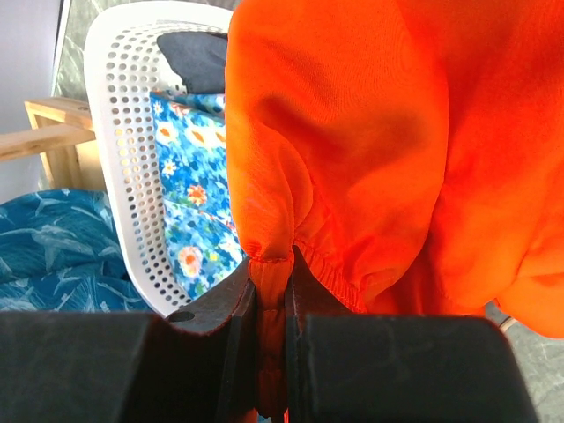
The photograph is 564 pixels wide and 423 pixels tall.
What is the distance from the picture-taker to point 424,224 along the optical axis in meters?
0.199

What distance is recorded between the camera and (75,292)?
45.3 centimetres

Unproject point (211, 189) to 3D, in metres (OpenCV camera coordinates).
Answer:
(-0.085, -0.023, 0.384)

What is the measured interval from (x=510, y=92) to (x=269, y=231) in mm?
144

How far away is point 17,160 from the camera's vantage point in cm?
62.7

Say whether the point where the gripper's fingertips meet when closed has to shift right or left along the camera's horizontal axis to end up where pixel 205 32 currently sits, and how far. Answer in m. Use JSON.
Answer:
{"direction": "left", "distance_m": 0.065}

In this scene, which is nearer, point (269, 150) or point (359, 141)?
point (269, 150)

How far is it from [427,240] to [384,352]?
0.204m

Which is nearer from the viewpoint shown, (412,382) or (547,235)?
(412,382)

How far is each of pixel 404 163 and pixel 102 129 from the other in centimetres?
32.2

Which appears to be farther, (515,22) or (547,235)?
(547,235)

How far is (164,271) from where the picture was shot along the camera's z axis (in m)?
0.472

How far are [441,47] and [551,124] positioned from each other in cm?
6.4

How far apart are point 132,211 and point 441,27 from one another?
0.379m

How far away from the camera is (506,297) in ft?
0.731

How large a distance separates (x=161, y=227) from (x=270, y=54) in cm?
37.3

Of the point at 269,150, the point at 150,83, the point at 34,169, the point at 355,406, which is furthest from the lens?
the point at 34,169

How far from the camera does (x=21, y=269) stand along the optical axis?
507 mm

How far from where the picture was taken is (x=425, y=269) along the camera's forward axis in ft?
0.745

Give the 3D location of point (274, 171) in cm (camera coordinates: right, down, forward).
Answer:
(-0.5, -1.2, 11.3)

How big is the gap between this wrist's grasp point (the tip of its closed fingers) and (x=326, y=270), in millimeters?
36

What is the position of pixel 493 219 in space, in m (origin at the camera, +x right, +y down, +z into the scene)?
(0.115, 0.006, 0.194)

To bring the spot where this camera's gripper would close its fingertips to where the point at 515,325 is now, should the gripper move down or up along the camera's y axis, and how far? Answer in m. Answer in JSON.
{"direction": "down", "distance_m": 0.084}

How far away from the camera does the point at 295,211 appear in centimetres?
14.0

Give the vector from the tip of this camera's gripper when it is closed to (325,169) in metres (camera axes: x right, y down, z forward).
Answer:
(0.023, -0.038, 0.017)

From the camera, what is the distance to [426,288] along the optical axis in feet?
0.751

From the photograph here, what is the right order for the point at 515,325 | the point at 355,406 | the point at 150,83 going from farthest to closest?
1. the point at 150,83
2. the point at 515,325
3. the point at 355,406
